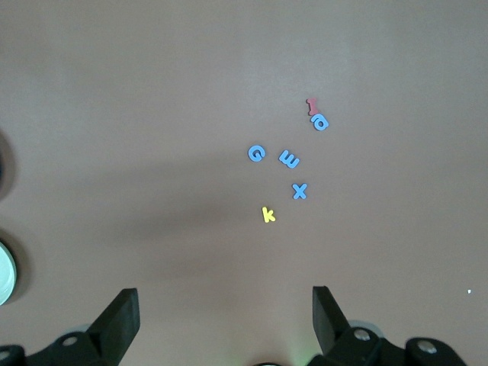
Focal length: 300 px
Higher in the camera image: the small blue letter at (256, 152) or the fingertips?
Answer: the small blue letter at (256, 152)
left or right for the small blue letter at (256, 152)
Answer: right
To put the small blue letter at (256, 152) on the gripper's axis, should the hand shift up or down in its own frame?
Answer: up
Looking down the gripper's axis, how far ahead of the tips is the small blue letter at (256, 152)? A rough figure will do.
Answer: 43 cm
